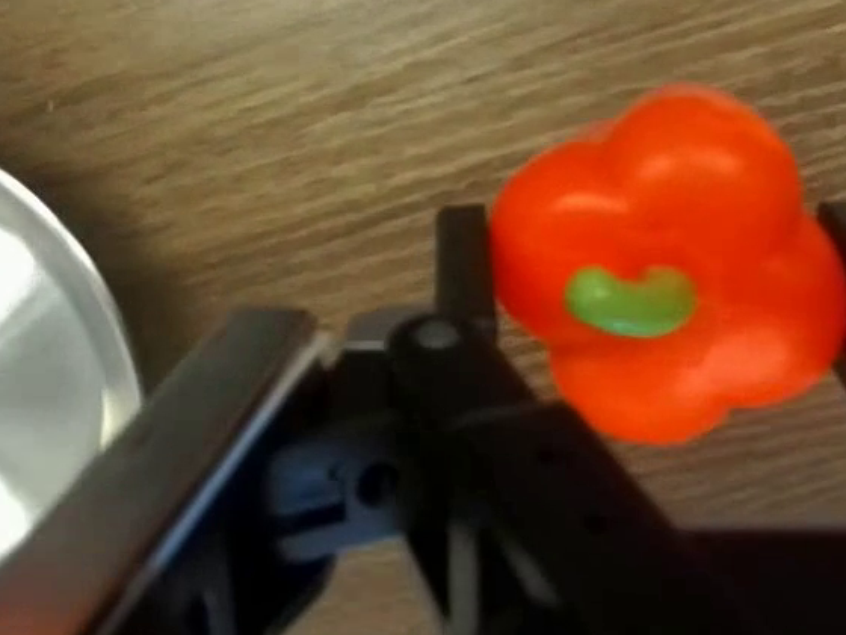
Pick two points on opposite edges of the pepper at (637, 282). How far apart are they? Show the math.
Real span ≈ 4.5 cm
Edges: (527, 332), (806, 208)
Span in the image = √((806 − 527)² + (332 − 208)²) = 305 px
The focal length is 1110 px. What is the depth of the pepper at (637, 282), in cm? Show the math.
Distance = focal length × real span / span in the image = 1110 × 4.5 / 305 = 16.4 cm
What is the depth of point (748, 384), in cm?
16.0
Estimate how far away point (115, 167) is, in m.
0.28
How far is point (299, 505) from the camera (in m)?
0.12
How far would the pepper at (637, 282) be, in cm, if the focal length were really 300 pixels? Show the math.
Distance = focal length × real span / span in the image = 300 × 4.5 / 305 = 4.4 cm
